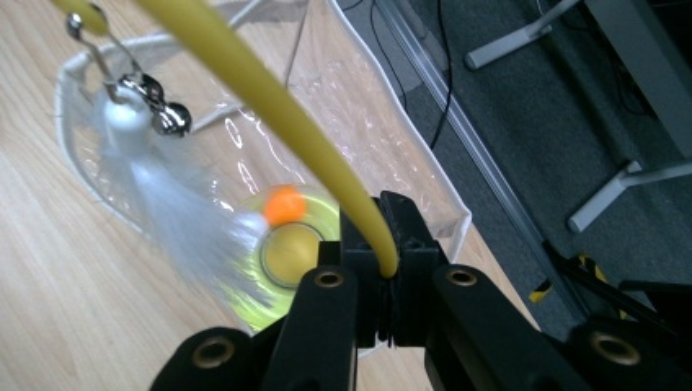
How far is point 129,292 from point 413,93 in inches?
47.13

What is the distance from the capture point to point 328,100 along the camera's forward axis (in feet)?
1.56

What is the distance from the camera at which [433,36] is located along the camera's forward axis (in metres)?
1.42

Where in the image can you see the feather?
(180, 214)

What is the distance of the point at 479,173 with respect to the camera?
1372 mm

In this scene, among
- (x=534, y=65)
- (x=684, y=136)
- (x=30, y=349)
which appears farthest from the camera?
(x=534, y=65)

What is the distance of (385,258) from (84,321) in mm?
399

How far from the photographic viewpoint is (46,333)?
1.115ft

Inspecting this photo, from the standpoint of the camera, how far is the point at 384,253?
0.253 feet

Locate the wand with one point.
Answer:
(270,106)

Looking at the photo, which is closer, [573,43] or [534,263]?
[534,263]

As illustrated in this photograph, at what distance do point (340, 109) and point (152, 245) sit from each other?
0.28 m

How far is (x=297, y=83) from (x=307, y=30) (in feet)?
0.27

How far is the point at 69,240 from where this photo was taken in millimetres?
359

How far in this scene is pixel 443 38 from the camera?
4.690ft

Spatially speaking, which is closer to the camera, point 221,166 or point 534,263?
point 221,166

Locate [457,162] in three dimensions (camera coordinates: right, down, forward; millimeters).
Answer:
(428, -126, 1353)

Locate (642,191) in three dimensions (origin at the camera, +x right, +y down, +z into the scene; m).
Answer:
(1.362, -0.017, 1.615)

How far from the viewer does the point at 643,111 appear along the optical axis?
5.615 ft
